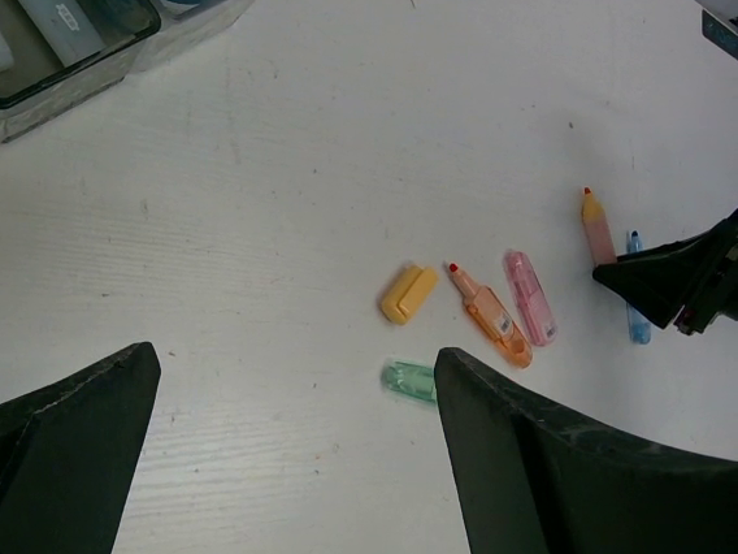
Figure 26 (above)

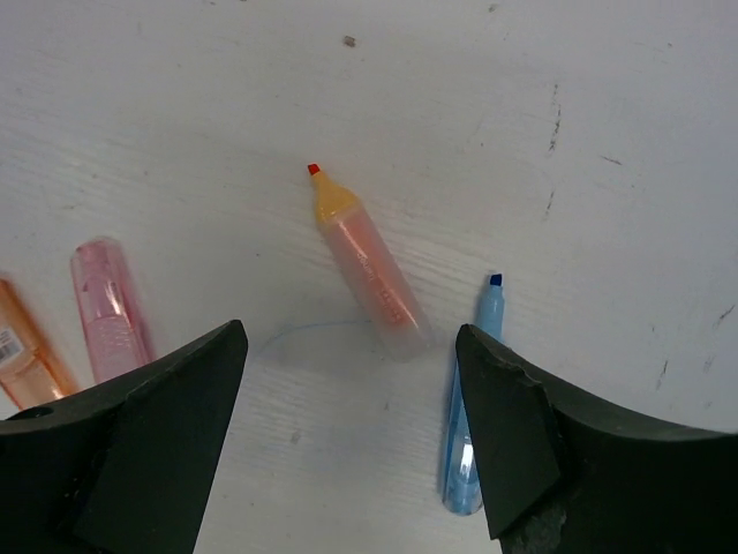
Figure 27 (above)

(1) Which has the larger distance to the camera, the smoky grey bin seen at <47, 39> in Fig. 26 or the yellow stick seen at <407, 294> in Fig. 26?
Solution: The yellow stick.
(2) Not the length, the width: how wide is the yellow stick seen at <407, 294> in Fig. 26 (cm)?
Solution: About 2.4 cm.
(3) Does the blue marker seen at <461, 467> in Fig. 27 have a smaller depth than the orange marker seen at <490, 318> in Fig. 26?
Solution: Yes.
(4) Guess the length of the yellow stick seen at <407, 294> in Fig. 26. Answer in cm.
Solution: About 4.5 cm.
